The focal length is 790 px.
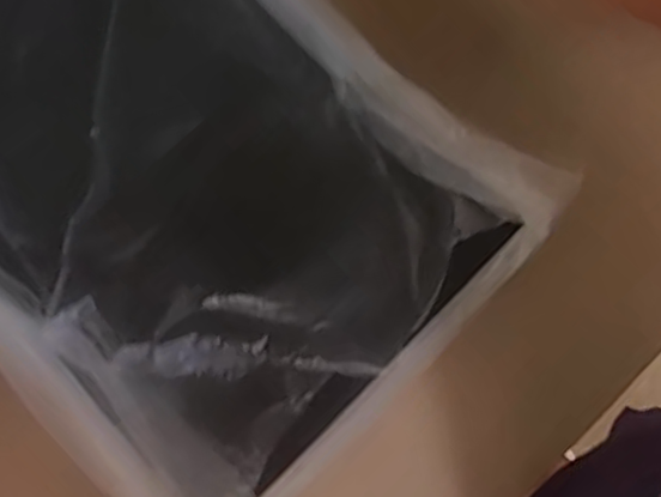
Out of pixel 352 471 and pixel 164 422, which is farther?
pixel 352 471

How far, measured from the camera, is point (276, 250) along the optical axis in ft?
1.529

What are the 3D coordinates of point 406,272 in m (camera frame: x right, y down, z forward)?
(0.044, 0.013, 0.451)

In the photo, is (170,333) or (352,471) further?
(352,471)

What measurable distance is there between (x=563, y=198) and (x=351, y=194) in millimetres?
125

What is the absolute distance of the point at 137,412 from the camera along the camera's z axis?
0.445m

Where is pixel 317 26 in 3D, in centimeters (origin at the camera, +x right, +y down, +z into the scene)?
(-0.7, -14.0, 49.2)

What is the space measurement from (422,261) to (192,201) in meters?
0.142

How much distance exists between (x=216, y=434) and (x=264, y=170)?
153 mm

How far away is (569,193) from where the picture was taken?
18.07 inches

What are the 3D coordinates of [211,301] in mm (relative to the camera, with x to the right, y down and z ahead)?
(-66, 29, 452)

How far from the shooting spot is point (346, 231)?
463mm

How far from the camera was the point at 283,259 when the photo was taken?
464mm

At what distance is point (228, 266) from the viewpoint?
0.464 metres

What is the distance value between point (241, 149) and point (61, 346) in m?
0.153

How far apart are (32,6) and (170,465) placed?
0.304 meters

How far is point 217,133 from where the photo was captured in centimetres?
48.9

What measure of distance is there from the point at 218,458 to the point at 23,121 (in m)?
0.241

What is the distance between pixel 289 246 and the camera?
0.466 m

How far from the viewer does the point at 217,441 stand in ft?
1.464
